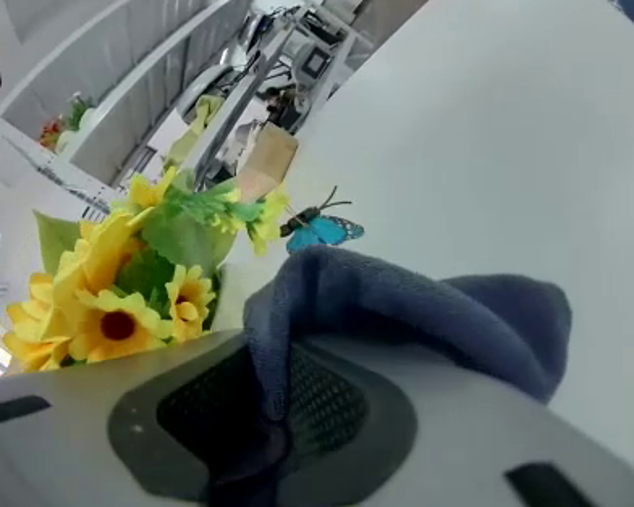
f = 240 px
Q: i need the depth for pixel (340, 155)
Give it in m.
A: 0.298 metres
Q: Of pixel (172, 165) and pixel (311, 170), which is a longer way from the camera?
A: pixel (172, 165)
Q: From this vantage point, how far off is pixel (207, 8)? Give it in m.
A: 0.842 metres
Q: How far is pixel (246, 81) away from pixel (311, 170)? Give it in m.
A: 0.930 metres
Q: Compute the norm of the vector from pixel (227, 112) to pixel (340, 155). Give it in m.
A: 0.853 metres
Q: what is distance between pixel (172, 165) and pixel (152, 89)
Give it in m.
A: 0.472 metres
